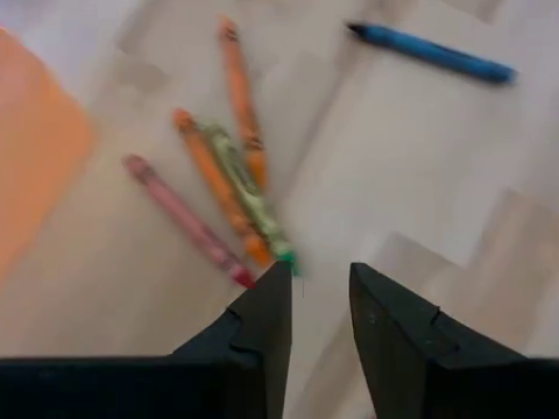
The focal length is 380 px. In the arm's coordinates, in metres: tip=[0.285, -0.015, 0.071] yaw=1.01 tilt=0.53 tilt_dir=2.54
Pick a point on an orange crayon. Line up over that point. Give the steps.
Orange crayon: pixel (216, 178)
Where the gripper would land: (305, 279)
Error right in the image ≈ -0.044 m
Error up in the image ≈ 0.049 m
Image right, in the arm's axes = (cos(yaw), sin(yaw)) = (cos(1.01), sin(1.01)) = (0.532, 0.847)
Image up, in the arm's axes = (-sin(yaw), cos(yaw)) = (-0.847, 0.532)
Move = error right × image right + error up × image up = -0.044 × (0.532, 0.847) + 0.049 × (-0.847, 0.532) = (-0.065, -0.011) m
New position = tip + move = (0.285, -0.015) + (-0.065, -0.011) = (0.220, -0.026) m
Length of the move = √((-0.065)² + (-0.011)²) = 0.066 m
Lined up to begin with (within 0.02 m)? 0.066 ≥ 0.02, so no
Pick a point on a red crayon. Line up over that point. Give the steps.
Red crayon: pixel (207, 242)
Where the gripper would land: (305, 279)
Error right in the image ≈ -0.048 m
Error up in the image ≈ 0.018 m
Image right, in the arm's axes = (cos(yaw), sin(yaw)) = (cos(1.01), sin(1.01)) = (0.532, 0.847)
Image up, in the arm's axes = (-sin(yaw), cos(yaw)) = (-0.847, 0.532)
Move = error right × image right + error up × image up = -0.048 × (0.532, 0.847) + 0.018 × (-0.847, 0.532) = (-0.041, -0.031) m
New position = tip + move = (0.285, -0.015) + (-0.041, -0.031) = (0.244, -0.046) m
Length of the move = √((-0.041)² + (-0.031)²) = 0.051 m
Lined up to begin with (within 0.02 m)? 0.051 ≥ 0.02, so no
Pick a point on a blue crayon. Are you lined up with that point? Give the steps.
Blue crayon: pixel (373, 34)
Where the gripper would land: (305, 279)
Error right in the image ≈ 0.037 m
Error up in the image ≈ 0.127 m
Image right, in the arm's axes = (cos(yaw), sin(yaw)) = (cos(1.01), sin(1.01)) = (0.532, 0.847)
Image up, in the arm's axes = (-sin(yaw), cos(yaw)) = (-0.847, 0.532)
Move = error right × image right + error up × image up = 0.037 × (0.532, 0.847) + 0.127 × (-0.847, 0.532) = (-0.088, 0.099) m
New position = tip + move = (0.285, -0.015) + (-0.088, 0.099) = (0.197, 0.084) m
Length of the move = √((-0.088)² + 0.099²) = 0.132 m
Lined up (within 0.02 m)? 0.132 ≥ 0.02, so no
